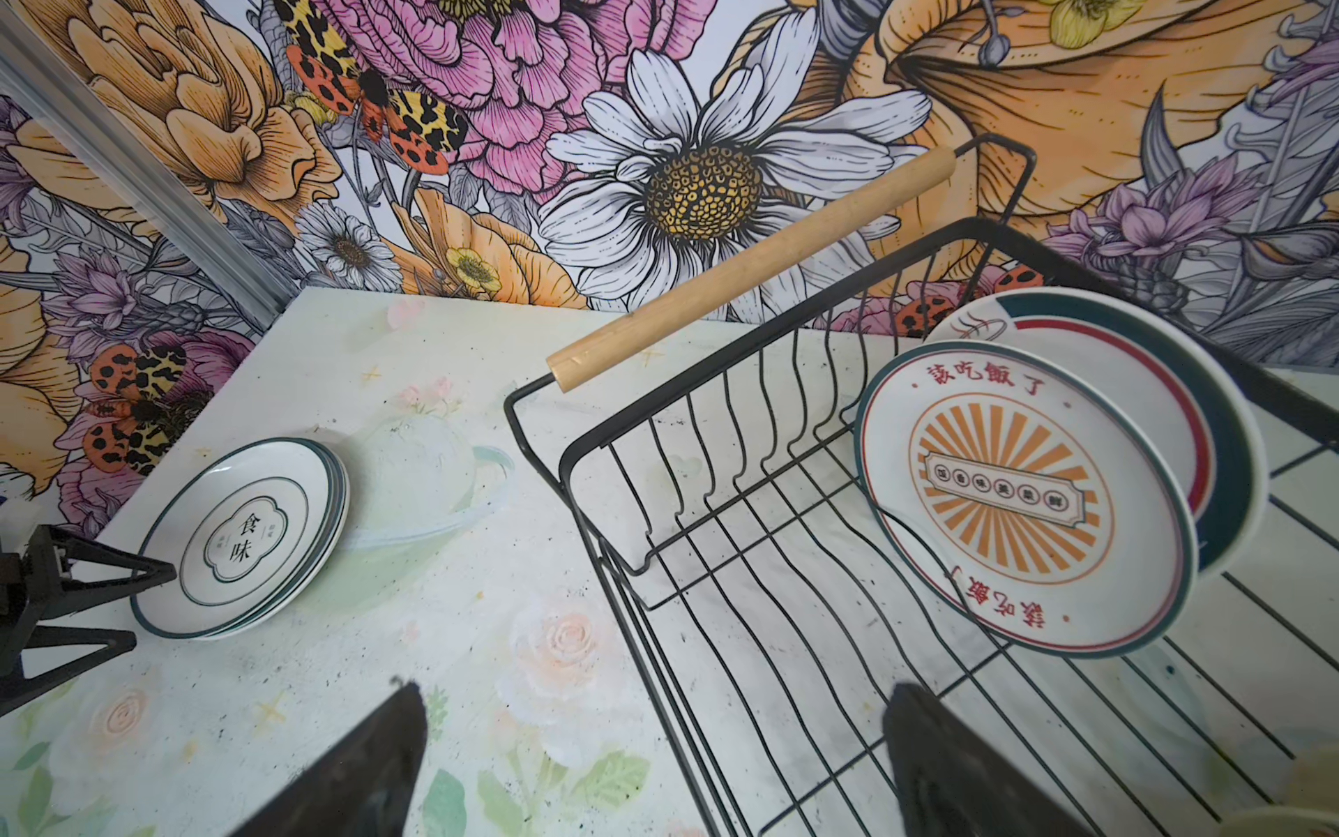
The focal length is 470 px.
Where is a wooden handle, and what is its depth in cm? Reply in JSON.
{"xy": [616, 341], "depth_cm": 23.1}
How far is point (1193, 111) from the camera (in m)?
0.281
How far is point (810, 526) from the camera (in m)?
0.370
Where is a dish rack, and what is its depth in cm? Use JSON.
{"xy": [774, 612], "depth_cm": 34.3}
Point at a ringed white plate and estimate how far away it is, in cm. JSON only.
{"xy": [253, 521], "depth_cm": 44.3}
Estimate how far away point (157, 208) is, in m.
0.548
